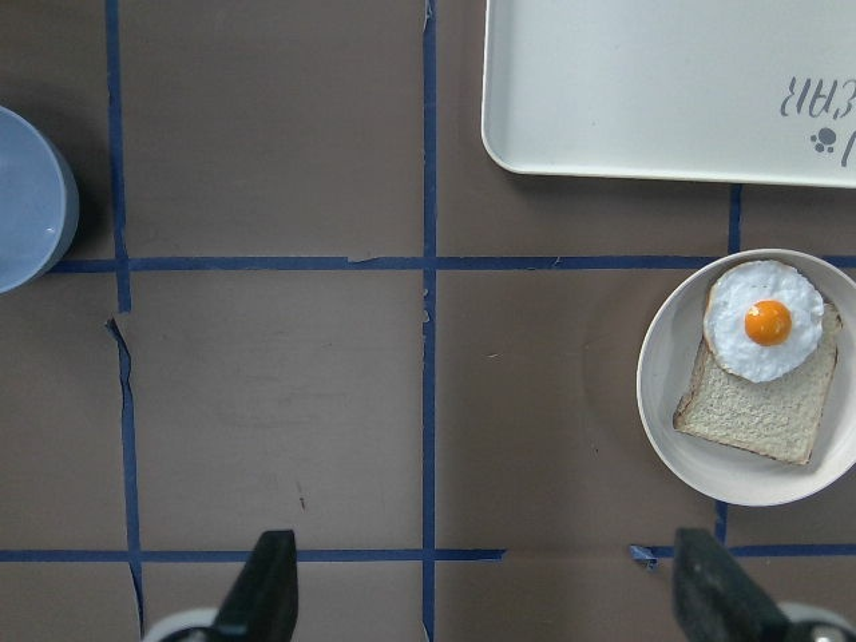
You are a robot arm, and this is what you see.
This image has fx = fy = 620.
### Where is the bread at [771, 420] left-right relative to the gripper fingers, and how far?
The lateral shift required before the jaws line up with the bread at [771, 420] is 0.249 m right.

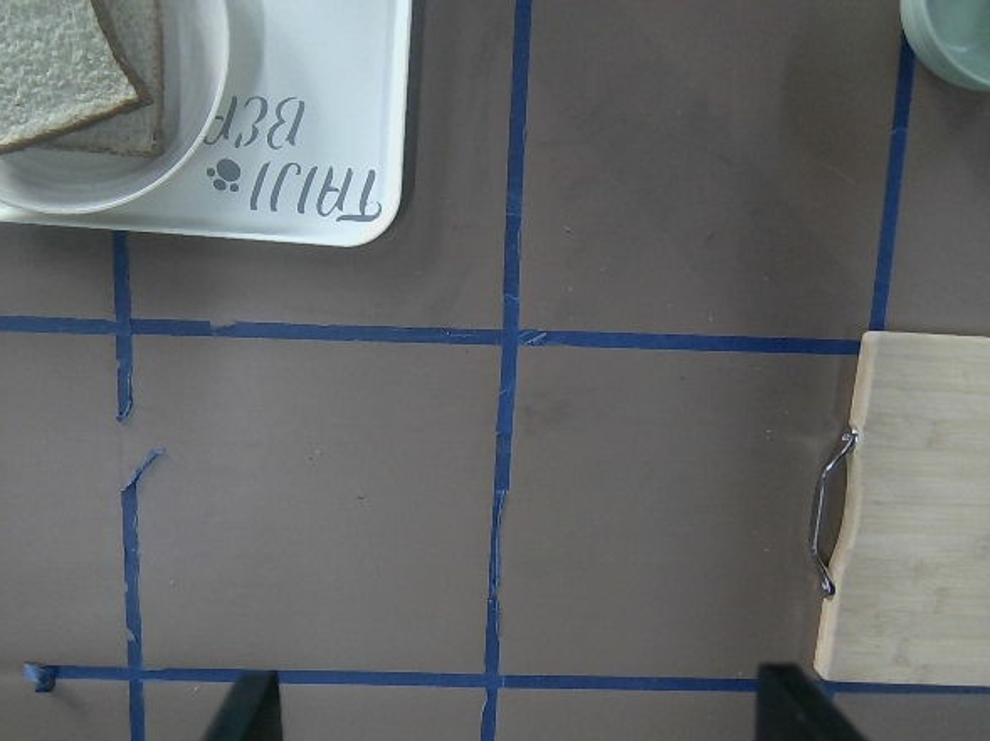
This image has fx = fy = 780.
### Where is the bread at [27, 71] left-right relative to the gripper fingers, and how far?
The lateral shift required before the jaws line up with the bread at [27, 71] is 0.249 m left.

